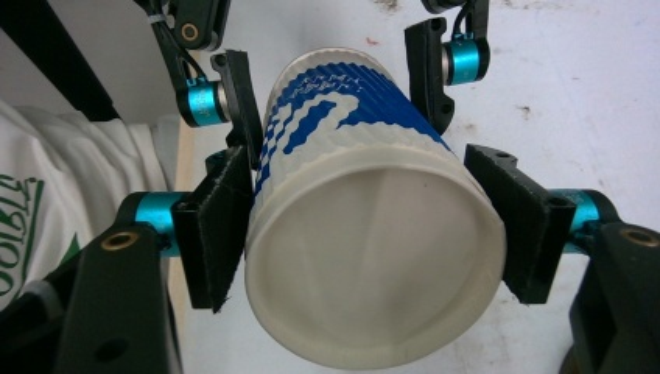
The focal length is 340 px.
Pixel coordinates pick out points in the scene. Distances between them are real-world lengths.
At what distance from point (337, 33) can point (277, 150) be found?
24.2 cm

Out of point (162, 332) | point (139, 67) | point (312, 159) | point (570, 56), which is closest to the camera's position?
point (162, 332)

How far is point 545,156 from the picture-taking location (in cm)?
25.0

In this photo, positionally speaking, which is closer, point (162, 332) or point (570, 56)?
point (162, 332)

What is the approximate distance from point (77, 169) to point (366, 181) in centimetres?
30.8

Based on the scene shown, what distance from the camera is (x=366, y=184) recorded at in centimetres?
7.1

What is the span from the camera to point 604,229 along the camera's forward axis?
0.228ft

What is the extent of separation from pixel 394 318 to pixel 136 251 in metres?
0.063

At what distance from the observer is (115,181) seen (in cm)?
29.9

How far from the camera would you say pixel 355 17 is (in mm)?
300

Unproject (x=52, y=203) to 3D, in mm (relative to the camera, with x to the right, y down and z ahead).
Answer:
(-209, 12, 253)

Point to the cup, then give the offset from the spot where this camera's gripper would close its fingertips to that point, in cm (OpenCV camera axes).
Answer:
(374, 264), offset (0.2, 1.0, -3.2)

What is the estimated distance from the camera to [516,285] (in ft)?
0.277

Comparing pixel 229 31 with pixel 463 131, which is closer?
pixel 463 131

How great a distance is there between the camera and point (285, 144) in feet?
0.276

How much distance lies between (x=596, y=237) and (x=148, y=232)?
9.4 cm

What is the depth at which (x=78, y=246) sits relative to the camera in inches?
9.95

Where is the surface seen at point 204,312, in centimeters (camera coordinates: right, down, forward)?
(-7.6, 7.6, 20.6)
